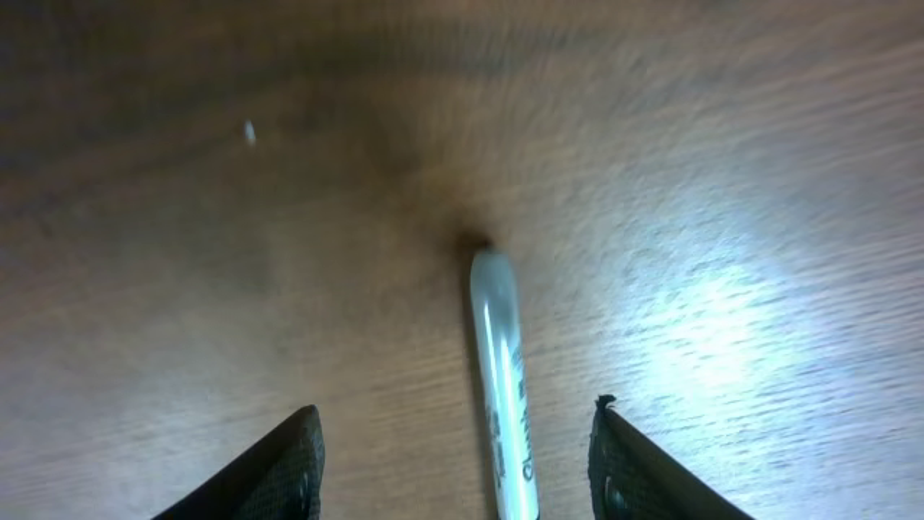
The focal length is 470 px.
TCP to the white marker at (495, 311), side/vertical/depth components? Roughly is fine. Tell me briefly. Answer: Move the gripper 0.01 m to the right, 0.01 m up and 0.03 m forward.
